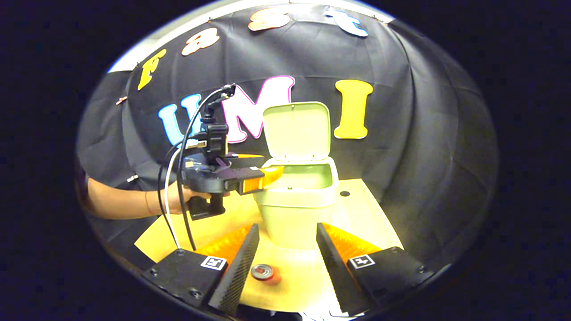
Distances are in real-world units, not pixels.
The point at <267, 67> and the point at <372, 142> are 58.4 centimetres apart.
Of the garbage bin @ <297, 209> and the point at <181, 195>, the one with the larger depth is the garbage bin @ <297, 209>.
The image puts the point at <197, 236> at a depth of 43.7 centimetres.
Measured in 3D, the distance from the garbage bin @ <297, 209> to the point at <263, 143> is 42.8 centimetres.
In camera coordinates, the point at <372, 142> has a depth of 57.4 centimetres.
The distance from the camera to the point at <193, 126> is 58.5 centimetres.
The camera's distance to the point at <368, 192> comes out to 61.1 centimetres.
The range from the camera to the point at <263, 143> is 63.2 centimetres.
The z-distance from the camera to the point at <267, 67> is 43.9 centimetres.
